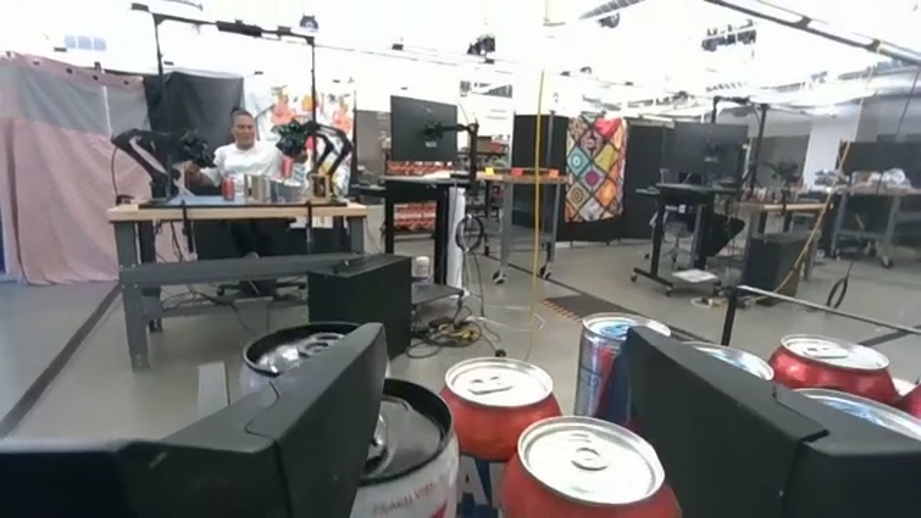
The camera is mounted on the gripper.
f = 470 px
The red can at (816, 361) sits 27.7 cm from the camera.
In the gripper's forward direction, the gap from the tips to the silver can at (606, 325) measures 16.3 cm.
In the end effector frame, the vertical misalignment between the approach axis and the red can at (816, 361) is 9.5 cm down.
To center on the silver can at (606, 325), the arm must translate right.
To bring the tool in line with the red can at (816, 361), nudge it right.
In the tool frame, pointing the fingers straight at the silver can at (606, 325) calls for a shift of 7.7 cm right and 8.0 cm down.
